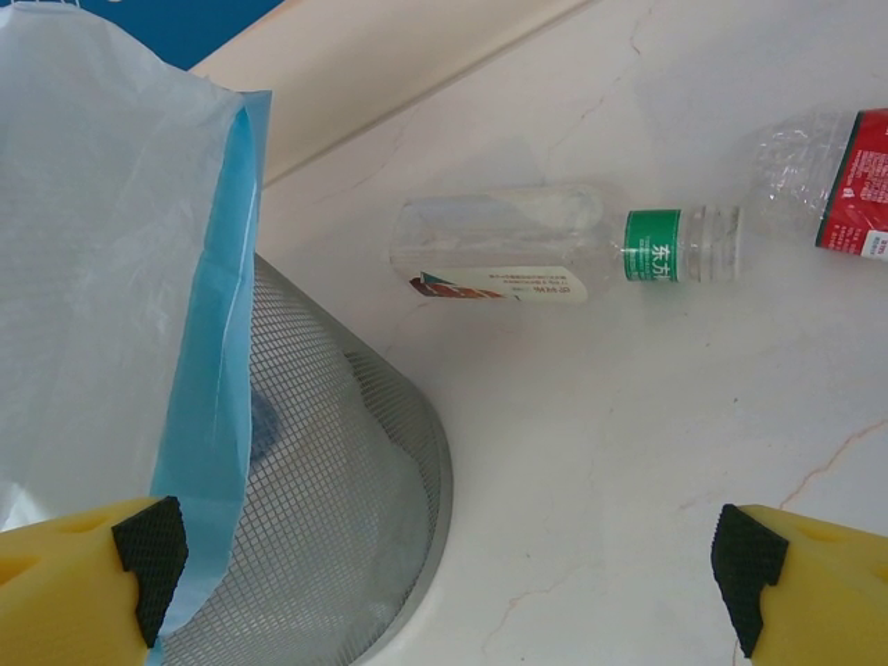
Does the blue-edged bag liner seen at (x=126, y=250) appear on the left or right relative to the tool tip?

Left

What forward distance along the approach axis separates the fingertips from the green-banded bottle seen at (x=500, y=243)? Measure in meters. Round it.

Approx. 0.25 meters

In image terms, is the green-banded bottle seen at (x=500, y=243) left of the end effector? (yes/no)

No

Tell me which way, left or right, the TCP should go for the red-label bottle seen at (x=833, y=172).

Right

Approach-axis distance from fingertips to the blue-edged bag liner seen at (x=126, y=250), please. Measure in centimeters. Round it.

Approx. 7 centimeters

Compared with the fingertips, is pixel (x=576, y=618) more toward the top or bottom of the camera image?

Bottom

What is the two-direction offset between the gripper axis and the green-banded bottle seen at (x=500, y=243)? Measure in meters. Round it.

0.03 meters right, 0.03 meters down

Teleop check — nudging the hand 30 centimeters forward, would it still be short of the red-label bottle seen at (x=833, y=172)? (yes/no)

No

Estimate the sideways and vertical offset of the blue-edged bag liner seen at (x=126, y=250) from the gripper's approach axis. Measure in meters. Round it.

0.08 meters left, 0.03 meters up

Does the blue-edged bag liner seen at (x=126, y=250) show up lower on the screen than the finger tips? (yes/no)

No

